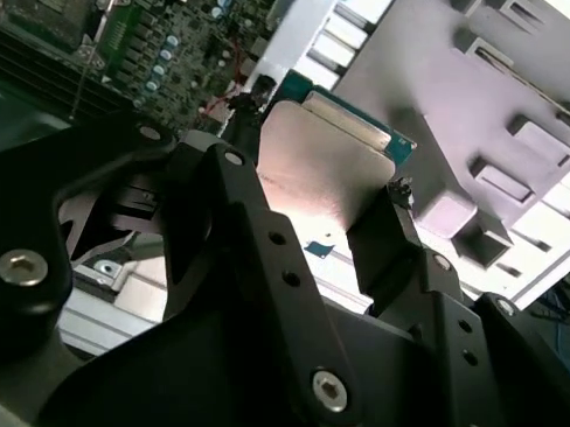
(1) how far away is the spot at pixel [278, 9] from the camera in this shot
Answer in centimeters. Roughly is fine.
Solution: 23
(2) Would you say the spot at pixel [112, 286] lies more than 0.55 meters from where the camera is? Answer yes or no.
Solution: no
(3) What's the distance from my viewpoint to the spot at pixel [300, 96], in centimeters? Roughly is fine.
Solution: 13
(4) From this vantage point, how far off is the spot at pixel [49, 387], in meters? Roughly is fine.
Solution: 0.06
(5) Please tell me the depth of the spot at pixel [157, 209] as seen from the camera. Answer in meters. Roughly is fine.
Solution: 0.11
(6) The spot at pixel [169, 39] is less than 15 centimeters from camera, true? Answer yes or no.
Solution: no
